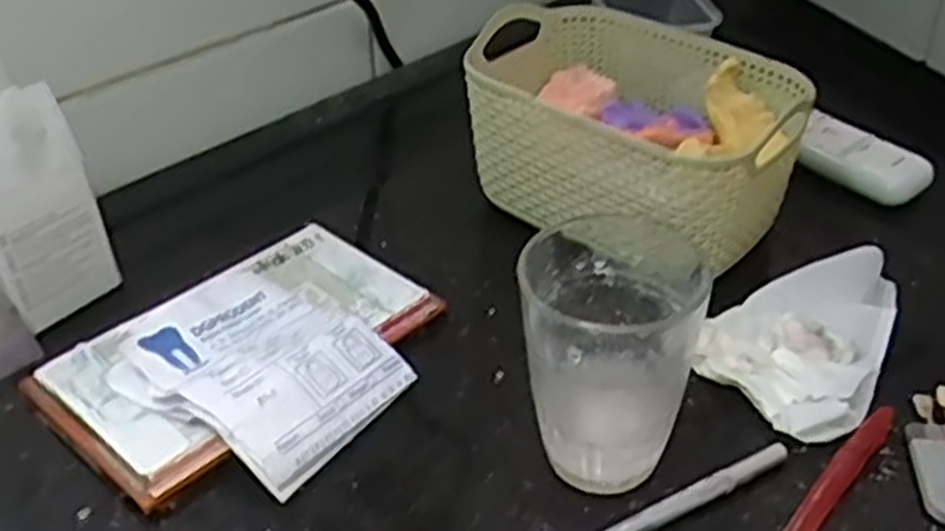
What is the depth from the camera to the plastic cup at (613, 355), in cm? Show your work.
Opposite edges: (609, 213), (609, 496)
Actual size across the view ≈ 10.9 cm
Size in pixels = 496 - 213 = 283 px
Focal length ≈ 950 px
Depth = focal length × actual size / size in pixels = 950 × 10.9 / 283 = 36.6 cm
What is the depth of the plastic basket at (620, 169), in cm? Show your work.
Opposite edges: (463, 70), (795, 165)
Actual size across the view ≈ 18.4 cm
Size in pixels = √((795 - 463)² + (165 - 70)²) = 345 px
Depth = focal length × actual size / size in pixels = 950 × 18.4 / 345 = 50.7 cm
